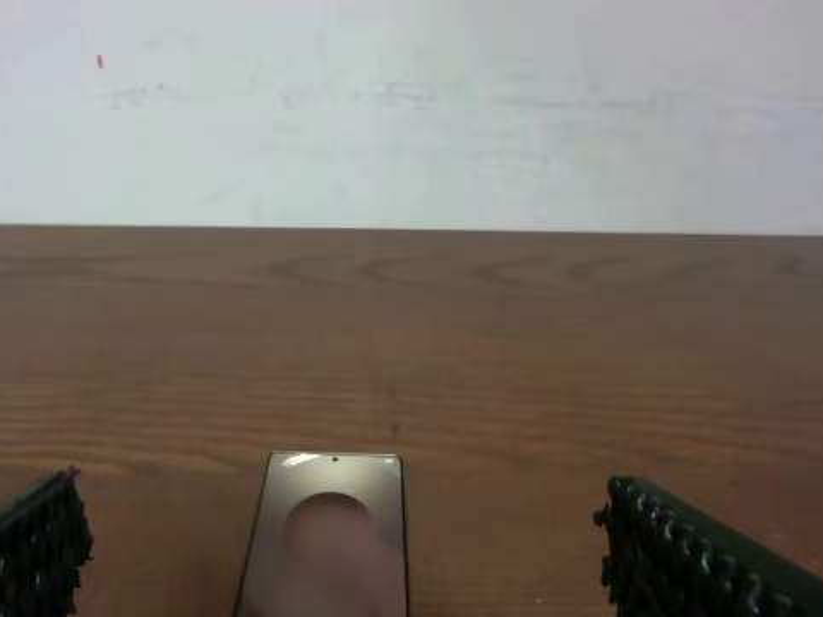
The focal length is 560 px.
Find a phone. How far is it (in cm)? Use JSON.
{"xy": [326, 563], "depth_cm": 26.9}
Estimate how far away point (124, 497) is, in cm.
29.6
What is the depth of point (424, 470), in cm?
32.2
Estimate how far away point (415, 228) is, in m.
0.638
